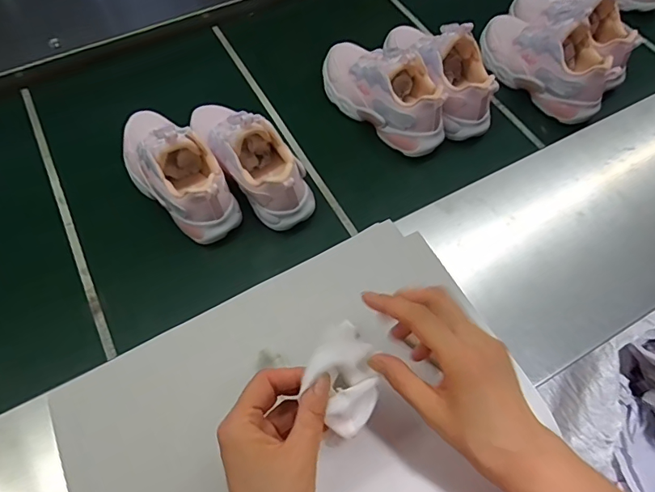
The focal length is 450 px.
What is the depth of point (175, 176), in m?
0.525
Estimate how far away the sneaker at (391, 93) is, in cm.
63.4
